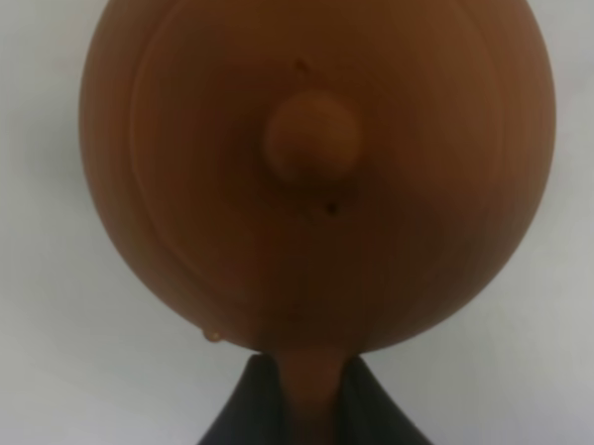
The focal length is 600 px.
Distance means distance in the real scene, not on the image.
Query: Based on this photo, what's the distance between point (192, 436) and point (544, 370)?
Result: 15.0 centimetres
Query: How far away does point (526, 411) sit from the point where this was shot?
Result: 23.1 centimetres
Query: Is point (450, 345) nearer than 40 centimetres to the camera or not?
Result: yep
